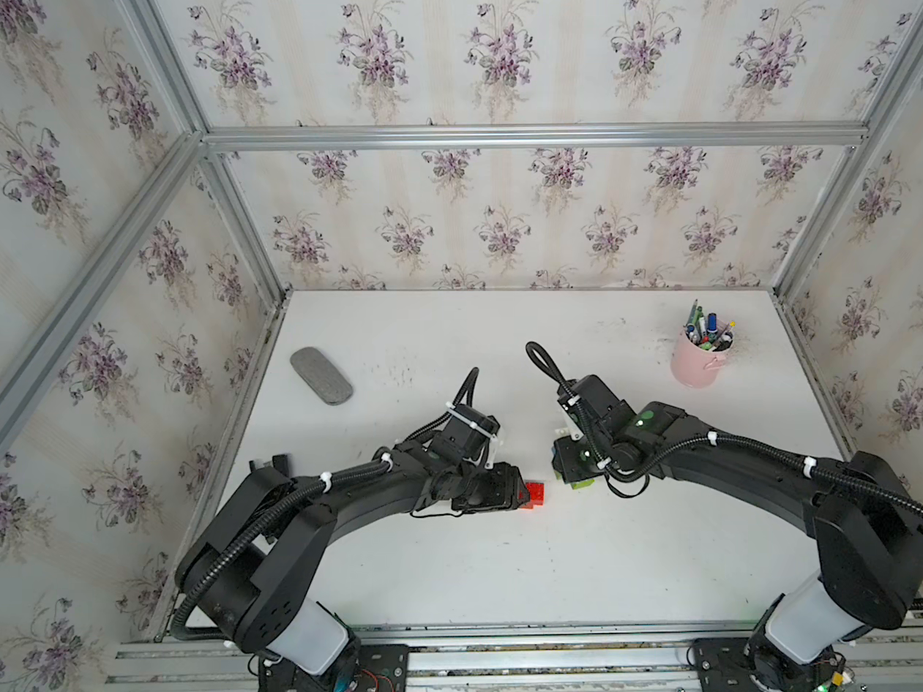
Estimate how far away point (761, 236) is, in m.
1.167
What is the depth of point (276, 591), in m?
0.436
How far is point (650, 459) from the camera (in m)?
0.599
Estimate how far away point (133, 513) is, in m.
0.804
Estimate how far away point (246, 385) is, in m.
1.107
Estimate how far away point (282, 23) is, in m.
0.836
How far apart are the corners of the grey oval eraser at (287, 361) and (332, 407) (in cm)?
14.6
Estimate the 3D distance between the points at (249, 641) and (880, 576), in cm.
52.0
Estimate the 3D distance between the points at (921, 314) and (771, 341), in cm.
29.1
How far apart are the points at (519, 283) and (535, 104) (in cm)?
41.6
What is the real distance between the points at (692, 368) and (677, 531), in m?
0.297
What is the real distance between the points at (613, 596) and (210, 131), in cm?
102.8
